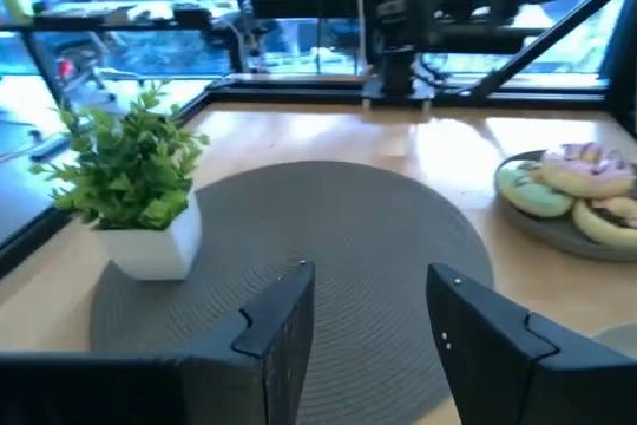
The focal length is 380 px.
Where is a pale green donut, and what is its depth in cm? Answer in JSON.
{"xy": [532, 196], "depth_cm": 39.4}
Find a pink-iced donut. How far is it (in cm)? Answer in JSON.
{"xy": [588, 170], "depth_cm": 37.6}
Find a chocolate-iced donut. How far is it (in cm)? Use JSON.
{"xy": [626, 220], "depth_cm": 35.9}
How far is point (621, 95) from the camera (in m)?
0.636
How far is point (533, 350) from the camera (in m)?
0.061
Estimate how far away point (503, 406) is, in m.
0.067
